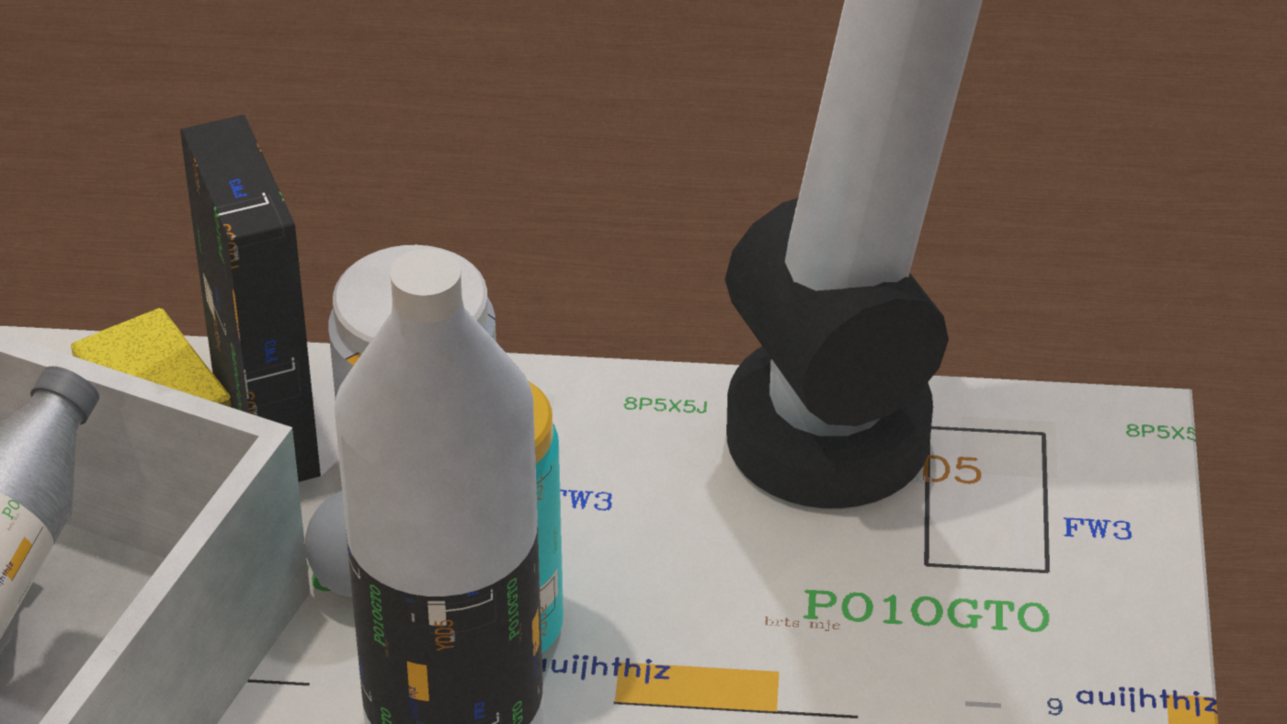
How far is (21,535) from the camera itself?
4.581 feet

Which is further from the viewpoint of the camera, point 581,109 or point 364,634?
point 581,109

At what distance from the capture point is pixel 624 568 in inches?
62.54

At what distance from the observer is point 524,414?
1.33m

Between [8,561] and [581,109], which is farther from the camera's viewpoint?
[581,109]

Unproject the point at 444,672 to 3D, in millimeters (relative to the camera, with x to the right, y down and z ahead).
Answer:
(-92, 143, 1400)

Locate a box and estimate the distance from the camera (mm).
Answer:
[250, 281], 1528 mm

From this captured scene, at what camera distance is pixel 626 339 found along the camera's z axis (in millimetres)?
2614

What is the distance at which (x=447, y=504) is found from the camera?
1325 millimetres

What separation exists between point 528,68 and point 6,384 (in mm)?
1389

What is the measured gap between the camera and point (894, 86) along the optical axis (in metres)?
1.46

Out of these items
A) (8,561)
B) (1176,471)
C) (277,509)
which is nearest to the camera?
(8,561)

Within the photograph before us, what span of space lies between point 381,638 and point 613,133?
146.3 cm

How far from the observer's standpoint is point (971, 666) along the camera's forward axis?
153.9 cm

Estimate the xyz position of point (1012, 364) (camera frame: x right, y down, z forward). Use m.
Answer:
(0.315, 0.002, 2.591)

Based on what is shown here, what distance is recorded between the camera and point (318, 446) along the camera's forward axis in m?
1.65

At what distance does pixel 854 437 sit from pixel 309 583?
0.30 metres

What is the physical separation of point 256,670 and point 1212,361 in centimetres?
126.8
